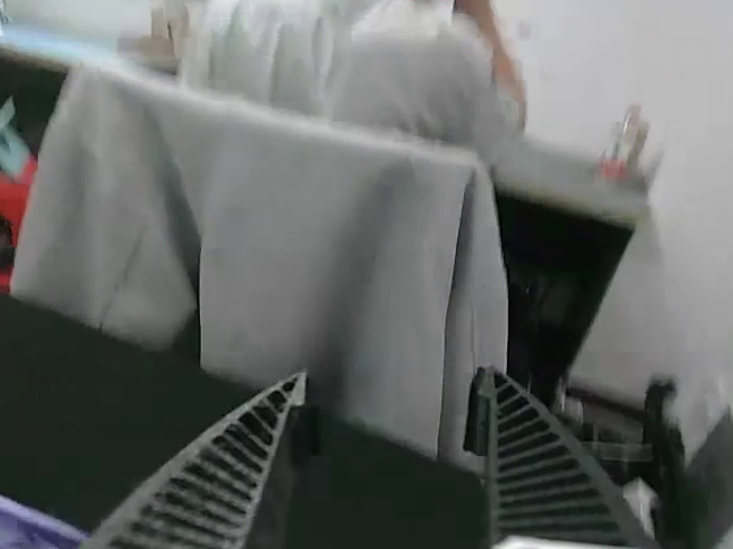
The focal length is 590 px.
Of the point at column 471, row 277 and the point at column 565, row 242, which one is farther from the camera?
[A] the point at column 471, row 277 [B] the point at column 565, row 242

[B]

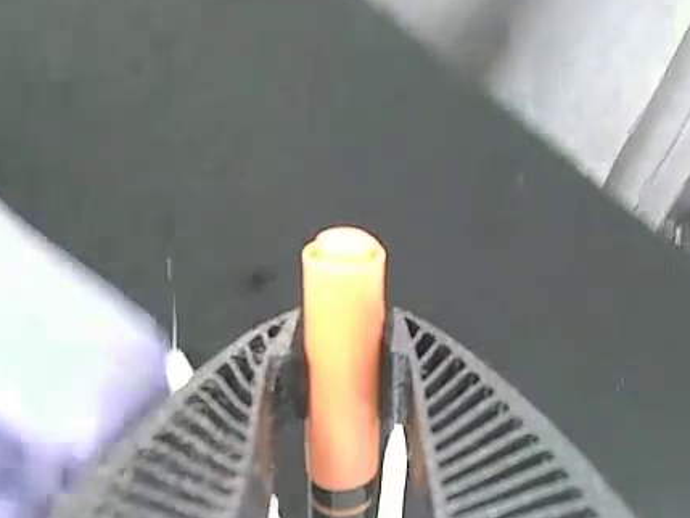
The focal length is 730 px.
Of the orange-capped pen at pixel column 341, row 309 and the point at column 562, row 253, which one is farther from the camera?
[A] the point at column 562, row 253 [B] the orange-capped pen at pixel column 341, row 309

[A]

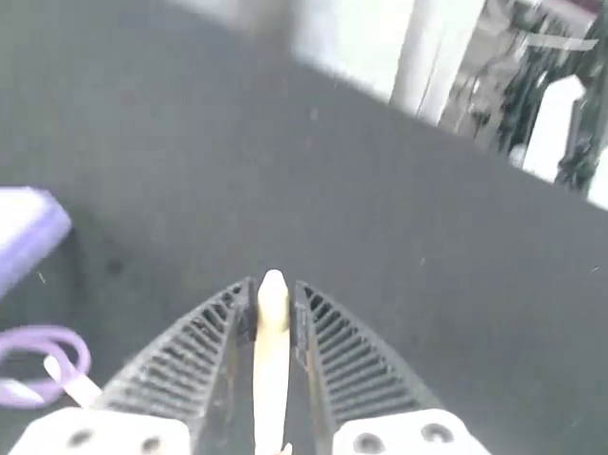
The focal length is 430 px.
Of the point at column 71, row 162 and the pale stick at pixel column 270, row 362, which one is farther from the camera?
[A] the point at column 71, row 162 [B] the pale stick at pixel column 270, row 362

[A]

